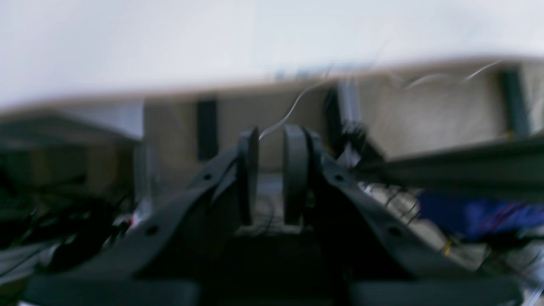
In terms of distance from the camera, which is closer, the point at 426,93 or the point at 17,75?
the point at 17,75

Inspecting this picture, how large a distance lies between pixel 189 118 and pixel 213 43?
55.0 centimetres

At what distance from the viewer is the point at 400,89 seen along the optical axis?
2.257ft

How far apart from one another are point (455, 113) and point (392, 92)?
19.0cm

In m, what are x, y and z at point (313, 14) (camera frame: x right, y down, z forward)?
(0.028, -0.106, 0.173)

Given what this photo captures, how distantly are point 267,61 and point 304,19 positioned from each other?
0.042 m

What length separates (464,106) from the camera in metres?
0.669

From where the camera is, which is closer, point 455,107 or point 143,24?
point 143,24

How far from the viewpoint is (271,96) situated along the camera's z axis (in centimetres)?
67.2

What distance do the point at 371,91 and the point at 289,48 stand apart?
0.598 meters

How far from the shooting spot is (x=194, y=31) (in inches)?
6.99

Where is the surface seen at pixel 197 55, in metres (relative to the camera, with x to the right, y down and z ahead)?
(-0.060, -0.077, 0.177)

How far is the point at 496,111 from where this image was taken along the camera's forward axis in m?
0.657

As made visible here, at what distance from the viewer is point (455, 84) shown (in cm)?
67.6

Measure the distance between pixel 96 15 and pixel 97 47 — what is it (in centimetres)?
2.8

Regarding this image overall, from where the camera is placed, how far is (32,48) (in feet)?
0.600

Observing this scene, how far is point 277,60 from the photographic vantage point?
175 millimetres

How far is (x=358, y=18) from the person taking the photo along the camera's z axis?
0.172 meters

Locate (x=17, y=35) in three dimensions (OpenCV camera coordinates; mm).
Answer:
(-215, -100, 185)

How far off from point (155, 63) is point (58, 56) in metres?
0.081
